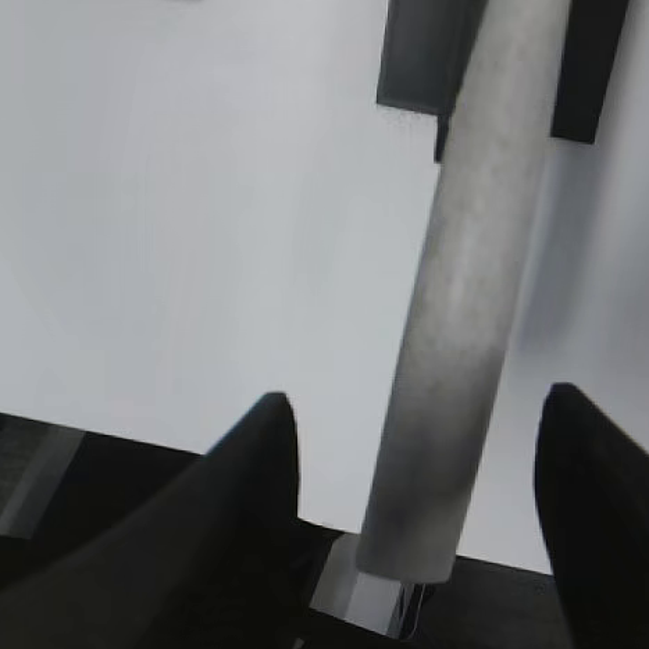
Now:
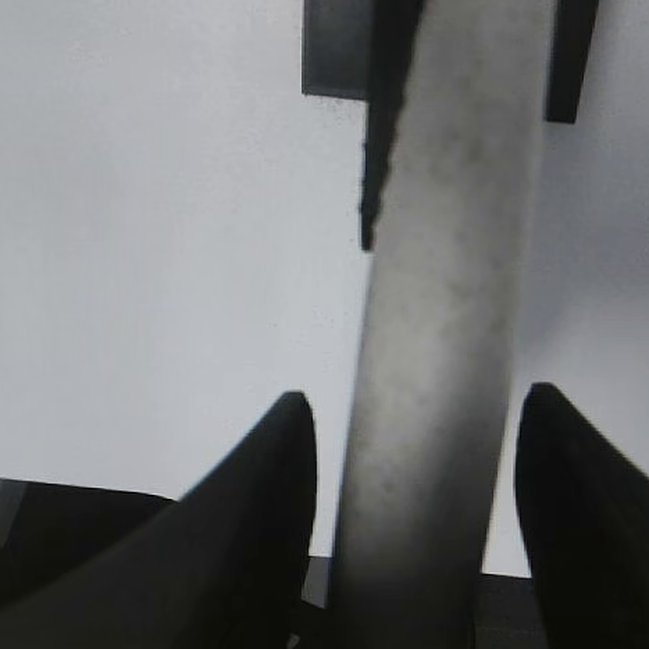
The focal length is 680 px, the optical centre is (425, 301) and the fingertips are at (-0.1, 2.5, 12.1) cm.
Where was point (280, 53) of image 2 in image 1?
[362, 70]
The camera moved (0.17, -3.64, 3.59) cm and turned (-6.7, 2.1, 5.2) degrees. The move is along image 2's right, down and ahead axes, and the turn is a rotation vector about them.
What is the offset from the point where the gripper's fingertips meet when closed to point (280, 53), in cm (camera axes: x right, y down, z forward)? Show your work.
In image 1: (362, 70)
Lens distortion: small
Corrected for the turn = (362, 70) rotated by (6.7, -2.1, -5.2) degrees = (308, -16)
Parallax in y = -16 − 53 = -69 px
Pixels from centre = -16 − 301 = -317 px
Depth = (focal length × move down − pixels from centre × move ahead) / parallax = (680 × (-3.64) − (-317) × 3.59) / (-69) = (-2475.2 − (-1138.03)) / (-69) = -1337.17 / (-69) = 19.4 cm
Right of the camera = (x − centre x) × depth / focal length = (280 − 425) × 19.4 / 680 = -4.1 cm
Down from the camera = (y − centre y) × depth / focal length = (53 − 301) × 19.4 / 680 = -7.1 cm
Offset = (right, down, depth) − fingertips = (-4.1, -7.1, 19.4) − (-0.1, 2.5, 12.1) = (-4.0, -9.6, 7.3) cm
Would closing now pinch that exact spot? no
